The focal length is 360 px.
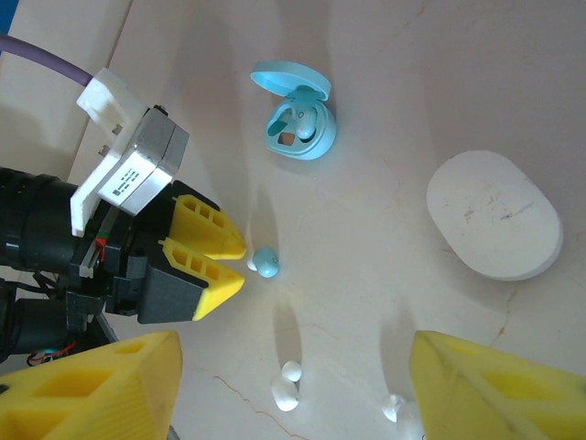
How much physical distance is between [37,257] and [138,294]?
0.06m

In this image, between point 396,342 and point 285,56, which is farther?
point 285,56

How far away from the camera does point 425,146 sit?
7.87 inches

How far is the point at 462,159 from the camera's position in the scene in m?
0.16

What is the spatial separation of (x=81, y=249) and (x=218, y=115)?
19.7 cm

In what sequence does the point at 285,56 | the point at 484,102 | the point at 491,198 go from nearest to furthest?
the point at 491,198 < the point at 484,102 < the point at 285,56

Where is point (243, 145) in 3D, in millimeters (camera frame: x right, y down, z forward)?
(-41, -64, 310)

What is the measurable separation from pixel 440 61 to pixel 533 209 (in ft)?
0.36

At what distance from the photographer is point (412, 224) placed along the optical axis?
19.5 centimetres

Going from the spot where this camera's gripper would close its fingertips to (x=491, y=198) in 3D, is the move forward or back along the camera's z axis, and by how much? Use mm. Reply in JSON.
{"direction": "forward", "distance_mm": 53}

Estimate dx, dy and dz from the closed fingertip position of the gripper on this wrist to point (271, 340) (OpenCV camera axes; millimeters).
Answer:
(-15, 47, 148)

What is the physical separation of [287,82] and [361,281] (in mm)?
139

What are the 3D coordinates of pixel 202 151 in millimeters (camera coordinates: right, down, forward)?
(-86, -66, 350)

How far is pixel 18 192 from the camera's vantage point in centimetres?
20.3

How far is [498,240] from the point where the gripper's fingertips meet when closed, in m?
0.10

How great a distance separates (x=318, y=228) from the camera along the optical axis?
237mm

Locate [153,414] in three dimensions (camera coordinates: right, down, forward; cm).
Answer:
(-3.0, 4.3, 7.8)

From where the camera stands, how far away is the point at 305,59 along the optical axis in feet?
0.92

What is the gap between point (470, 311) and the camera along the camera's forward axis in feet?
0.55

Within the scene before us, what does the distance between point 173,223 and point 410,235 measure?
15.4cm

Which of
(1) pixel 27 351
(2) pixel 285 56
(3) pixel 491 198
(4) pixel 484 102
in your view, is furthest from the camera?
(1) pixel 27 351

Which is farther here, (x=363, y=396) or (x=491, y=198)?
(x=363, y=396)

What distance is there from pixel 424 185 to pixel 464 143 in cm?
2.9

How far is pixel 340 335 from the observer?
209mm

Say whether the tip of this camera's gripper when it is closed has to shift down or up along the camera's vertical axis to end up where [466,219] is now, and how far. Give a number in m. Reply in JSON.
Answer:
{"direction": "up", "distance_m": 0.034}

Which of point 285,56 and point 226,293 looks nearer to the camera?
point 226,293

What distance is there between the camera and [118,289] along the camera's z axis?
216 mm
